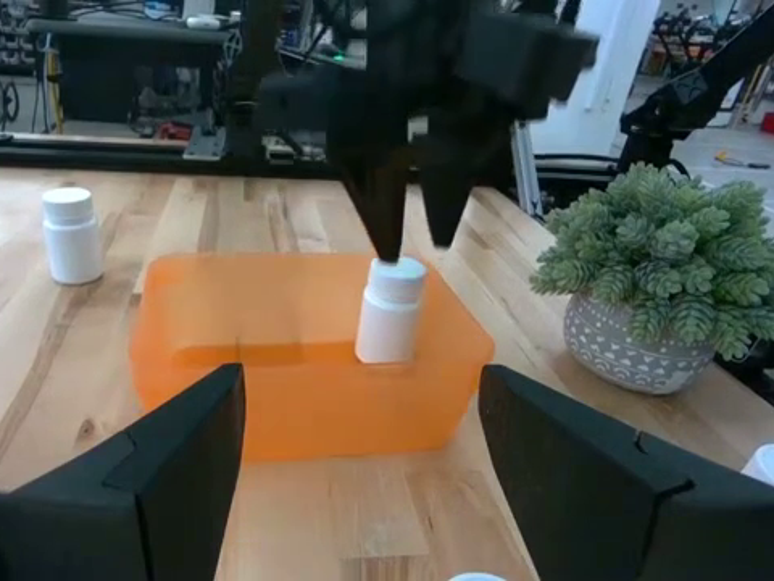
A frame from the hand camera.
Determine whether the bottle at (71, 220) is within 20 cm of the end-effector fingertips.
nope

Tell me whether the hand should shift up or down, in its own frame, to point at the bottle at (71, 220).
down

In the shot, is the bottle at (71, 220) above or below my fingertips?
above

